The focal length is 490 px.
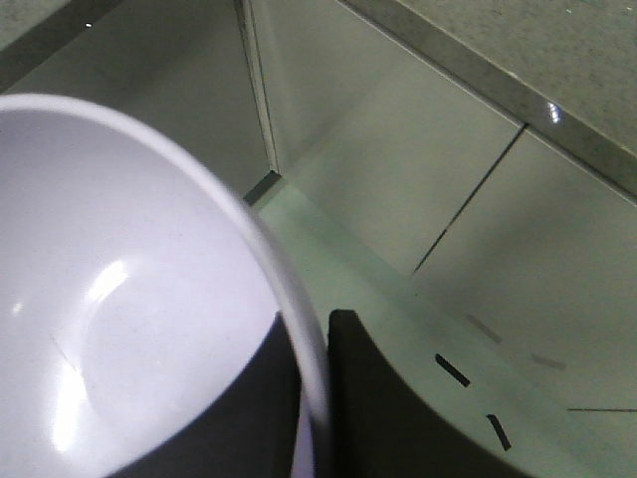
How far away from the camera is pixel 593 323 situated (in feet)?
2.25

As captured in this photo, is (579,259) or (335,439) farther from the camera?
(579,259)

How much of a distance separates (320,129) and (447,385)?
626mm

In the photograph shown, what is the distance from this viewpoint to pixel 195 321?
0.514 ft

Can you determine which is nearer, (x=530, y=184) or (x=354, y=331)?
(x=354, y=331)

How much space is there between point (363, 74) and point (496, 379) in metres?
0.77

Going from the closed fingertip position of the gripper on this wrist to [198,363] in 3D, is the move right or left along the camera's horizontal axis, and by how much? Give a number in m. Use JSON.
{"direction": "left", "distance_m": 0.038}

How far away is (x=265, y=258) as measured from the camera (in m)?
0.10

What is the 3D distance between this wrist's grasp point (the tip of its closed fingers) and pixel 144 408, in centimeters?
7.1

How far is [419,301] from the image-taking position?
1141mm

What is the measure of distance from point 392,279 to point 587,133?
2.568 ft

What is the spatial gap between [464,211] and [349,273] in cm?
51.0

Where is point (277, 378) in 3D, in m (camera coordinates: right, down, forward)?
(-0.007, 0.025, 0.081)

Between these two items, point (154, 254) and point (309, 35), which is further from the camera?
point (309, 35)

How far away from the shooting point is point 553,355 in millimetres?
836

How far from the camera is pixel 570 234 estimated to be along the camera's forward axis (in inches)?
22.14

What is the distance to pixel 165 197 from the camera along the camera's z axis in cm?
14.5

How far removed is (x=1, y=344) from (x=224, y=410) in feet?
0.37

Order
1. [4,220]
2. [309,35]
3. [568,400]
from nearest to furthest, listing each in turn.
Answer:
[4,220]
[309,35]
[568,400]

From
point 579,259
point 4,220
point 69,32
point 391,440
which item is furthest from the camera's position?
point 579,259

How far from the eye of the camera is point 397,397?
7.8cm

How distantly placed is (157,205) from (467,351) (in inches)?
41.83

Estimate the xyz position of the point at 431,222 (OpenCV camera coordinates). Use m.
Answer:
(0.181, -0.001, 0.794)

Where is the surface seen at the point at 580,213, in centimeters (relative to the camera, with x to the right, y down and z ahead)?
(27.2, -1.0, 51.8)

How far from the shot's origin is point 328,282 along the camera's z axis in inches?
45.80

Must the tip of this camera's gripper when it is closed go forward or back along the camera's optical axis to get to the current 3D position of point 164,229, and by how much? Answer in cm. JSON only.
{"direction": "forward", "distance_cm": 3.2}

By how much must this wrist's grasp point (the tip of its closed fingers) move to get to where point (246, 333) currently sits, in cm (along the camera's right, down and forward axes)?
(-2.2, 0.3, 2.7)
